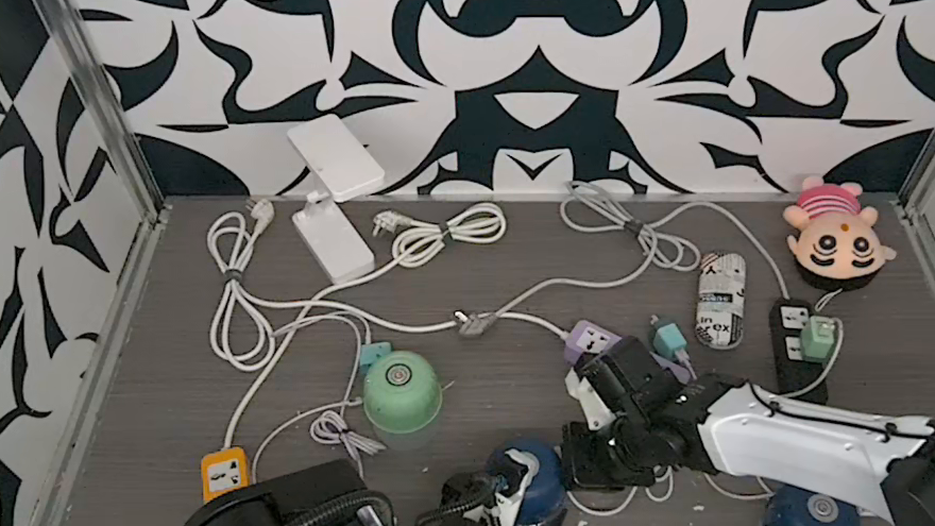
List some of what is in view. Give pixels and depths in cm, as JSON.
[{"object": "white folding desk lamp", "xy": [341, 170], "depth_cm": 91.0}, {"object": "pink cartoon face toy", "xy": [834, 241], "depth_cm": 106.5}, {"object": "cream thick power cord", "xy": [474, 323], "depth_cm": 104.9}]
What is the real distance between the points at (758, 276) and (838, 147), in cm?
24.8
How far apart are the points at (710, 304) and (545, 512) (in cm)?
38.7
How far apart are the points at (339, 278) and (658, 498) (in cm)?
51.3
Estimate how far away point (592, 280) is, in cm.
111.6
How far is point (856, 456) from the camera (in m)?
0.534
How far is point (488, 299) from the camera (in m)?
1.094
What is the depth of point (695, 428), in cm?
65.4
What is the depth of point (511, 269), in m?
1.142
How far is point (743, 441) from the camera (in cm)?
62.0
